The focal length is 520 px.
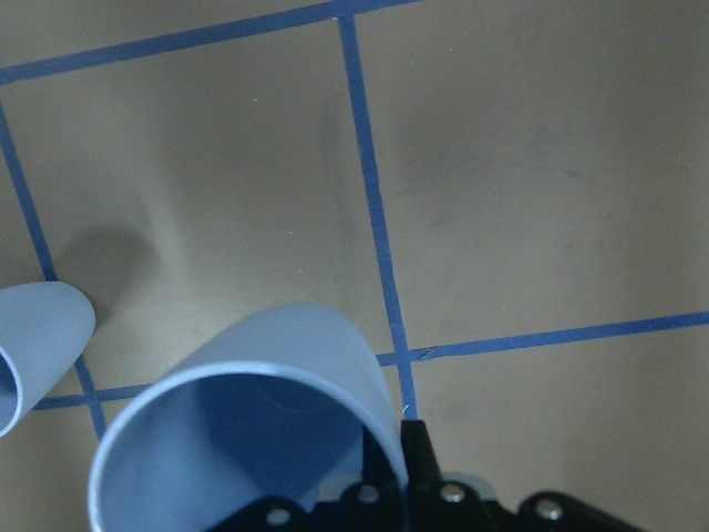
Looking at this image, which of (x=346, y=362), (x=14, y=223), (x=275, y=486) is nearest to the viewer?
(x=346, y=362)

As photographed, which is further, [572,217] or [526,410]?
[526,410]

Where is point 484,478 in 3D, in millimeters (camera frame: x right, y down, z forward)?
(99, 164, 399)

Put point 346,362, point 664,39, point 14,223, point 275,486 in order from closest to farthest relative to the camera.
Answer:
1. point 346,362
2. point 275,486
3. point 664,39
4. point 14,223

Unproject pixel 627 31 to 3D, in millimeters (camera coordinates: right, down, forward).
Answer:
(161, -140, 305)

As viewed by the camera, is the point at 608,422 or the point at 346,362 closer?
the point at 346,362

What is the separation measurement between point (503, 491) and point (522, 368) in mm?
106

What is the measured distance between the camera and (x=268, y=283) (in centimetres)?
36.4

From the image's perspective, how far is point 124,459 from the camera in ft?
0.445

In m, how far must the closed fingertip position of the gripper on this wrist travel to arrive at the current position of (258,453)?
0.061

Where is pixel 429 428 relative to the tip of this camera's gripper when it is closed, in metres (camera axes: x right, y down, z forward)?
(0.043, 0.065, 0.229)

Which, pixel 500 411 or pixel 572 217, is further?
pixel 500 411

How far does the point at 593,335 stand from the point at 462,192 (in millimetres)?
139

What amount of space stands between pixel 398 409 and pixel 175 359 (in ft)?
0.561

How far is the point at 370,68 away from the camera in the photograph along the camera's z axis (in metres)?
0.320

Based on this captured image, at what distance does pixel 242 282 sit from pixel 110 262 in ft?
0.314

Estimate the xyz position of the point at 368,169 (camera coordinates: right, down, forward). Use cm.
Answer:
(0.8, -6.4, 33.8)

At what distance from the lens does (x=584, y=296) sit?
0.353 m

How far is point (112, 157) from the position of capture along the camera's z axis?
34.6 centimetres

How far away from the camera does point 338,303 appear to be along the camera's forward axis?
1.199 feet

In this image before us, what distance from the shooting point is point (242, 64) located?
1.063 ft

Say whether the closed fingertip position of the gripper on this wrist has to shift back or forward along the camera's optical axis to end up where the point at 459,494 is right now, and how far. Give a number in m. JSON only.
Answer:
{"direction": "back", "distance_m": 0.049}

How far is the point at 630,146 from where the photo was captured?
1.062 feet

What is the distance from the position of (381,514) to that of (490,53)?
0.935 ft

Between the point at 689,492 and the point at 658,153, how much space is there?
0.262m

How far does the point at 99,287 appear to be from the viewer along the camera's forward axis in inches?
14.73

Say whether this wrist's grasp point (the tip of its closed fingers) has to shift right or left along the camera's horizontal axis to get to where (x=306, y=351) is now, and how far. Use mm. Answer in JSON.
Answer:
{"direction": "left", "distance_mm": 26}
